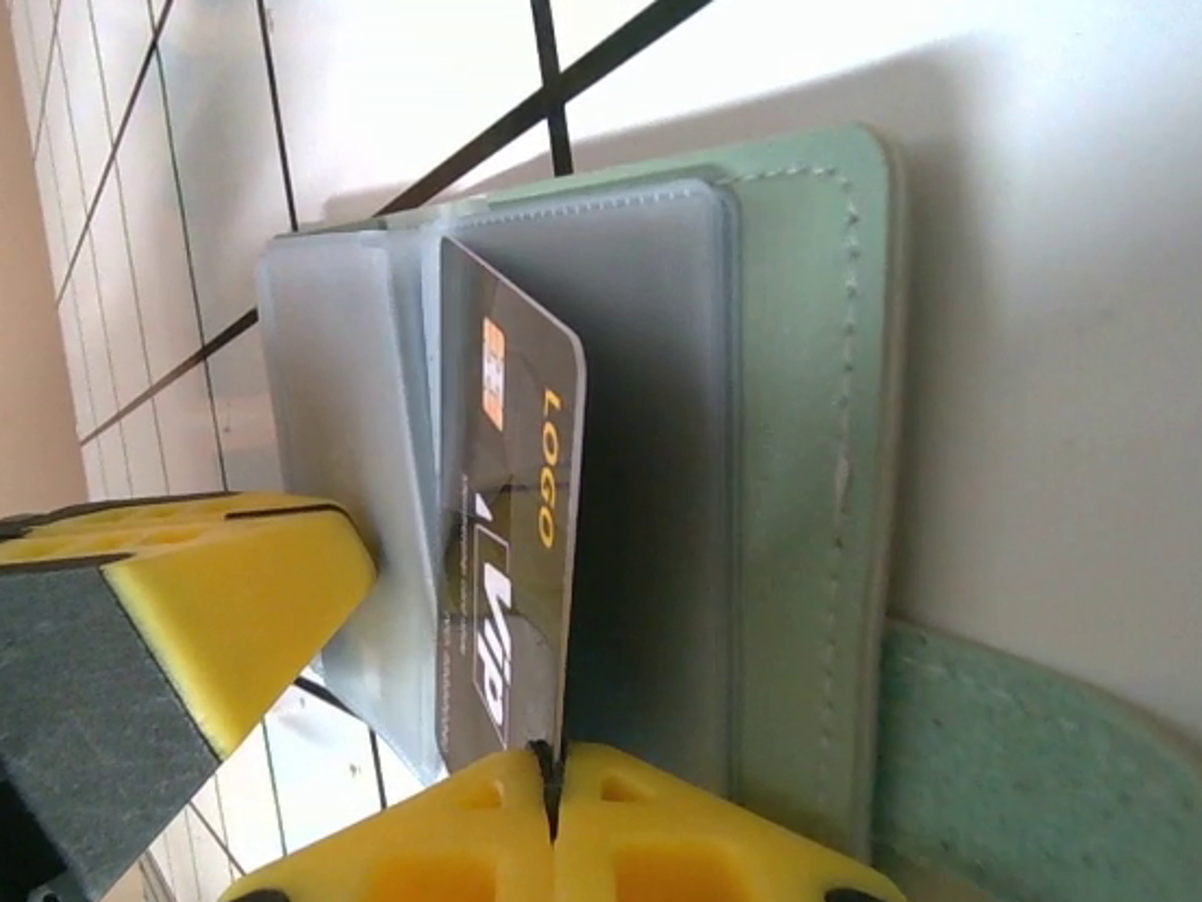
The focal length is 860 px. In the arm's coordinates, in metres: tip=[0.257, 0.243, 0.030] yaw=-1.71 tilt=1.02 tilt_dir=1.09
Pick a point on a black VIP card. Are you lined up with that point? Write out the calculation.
Black VIP card: at (509, 359)
Going straight down, the gripper lands at: (643, 767)
Error right in the image ≈ -0.011 m
Error up in the image ≈ 0.047 m
Image right, in the arm's axes = (cos(yaw), sin(yaw)) = (cos(-1.71), sin(-1.71)) = (-0.139, -0.990)
Image up, in the arm's axes = (-sin(yaw), cos(yaw)) = (0.990, -0.139)
Move = error right · image right + error up · image up = -0.011 · (-0.139, -0.990) + 0.047 · (0.990, -0.139) = (0.048, 0.004) m
Goal = tip + move = (0.257, 0.243) + (0.048, 0.004) = (0.305, 0.247) m
Length of the move = √(0.048² + 0.004²) = 0.048 m
Lined up (within 0.02 m)? 0.048 ≥ 0.02, so no
